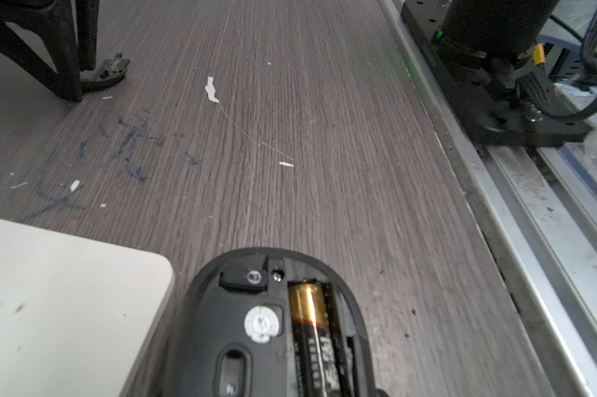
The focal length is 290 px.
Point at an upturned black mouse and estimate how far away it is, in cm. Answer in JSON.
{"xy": [267, 376], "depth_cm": 7.6}
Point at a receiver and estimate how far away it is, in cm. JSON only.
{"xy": [104, 74], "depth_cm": 20.9}
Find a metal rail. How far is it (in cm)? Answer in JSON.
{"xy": [517, 218], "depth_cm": 15.0}
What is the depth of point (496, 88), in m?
0.190
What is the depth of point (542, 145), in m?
0.180
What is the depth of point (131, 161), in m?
0.166
